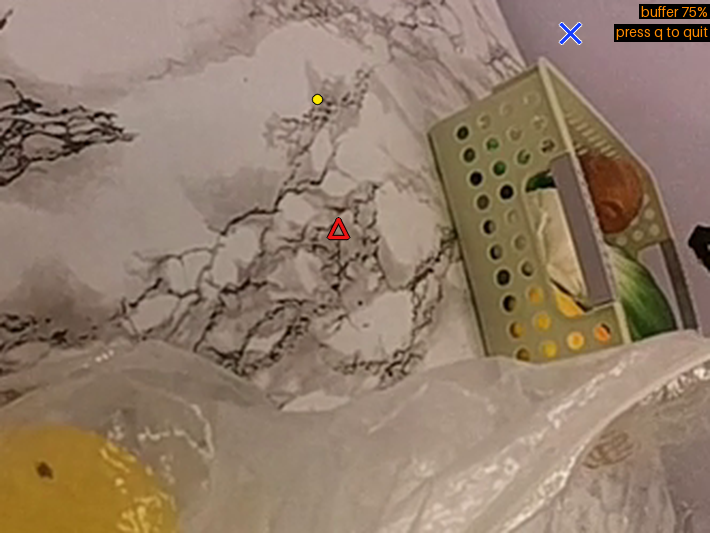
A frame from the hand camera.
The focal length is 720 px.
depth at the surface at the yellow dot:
33.5 cm
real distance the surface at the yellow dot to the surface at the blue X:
48.7 cm
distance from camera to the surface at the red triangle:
31.0 cm
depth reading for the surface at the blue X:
72.0 cm
